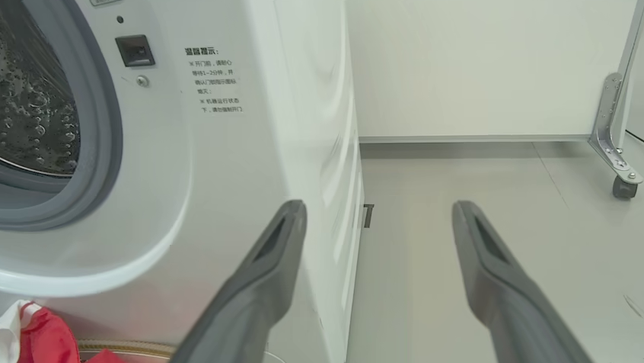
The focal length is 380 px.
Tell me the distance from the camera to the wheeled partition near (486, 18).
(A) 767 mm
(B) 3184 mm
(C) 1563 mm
A

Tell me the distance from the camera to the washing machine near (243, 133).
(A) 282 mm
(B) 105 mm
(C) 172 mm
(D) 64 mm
A

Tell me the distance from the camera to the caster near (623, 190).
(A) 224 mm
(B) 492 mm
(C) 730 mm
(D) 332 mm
C

